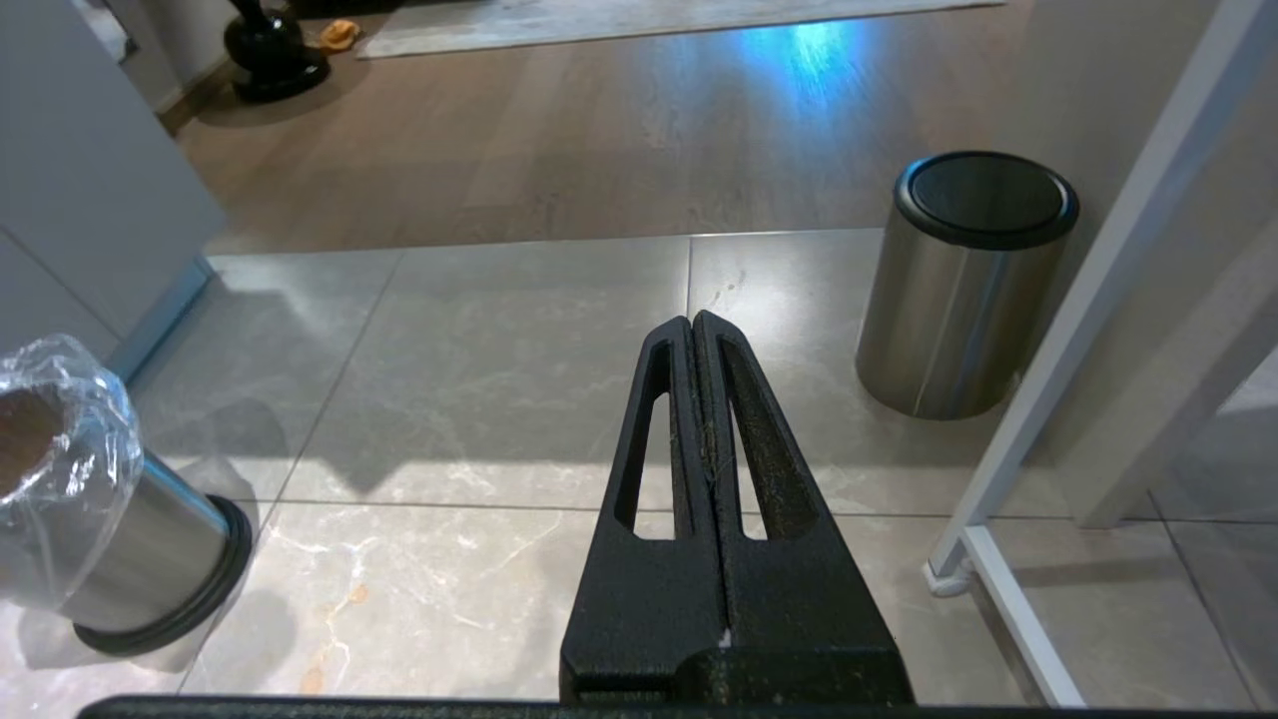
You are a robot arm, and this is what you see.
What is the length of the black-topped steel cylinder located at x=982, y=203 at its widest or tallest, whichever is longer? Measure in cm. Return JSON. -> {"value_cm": 35.9}
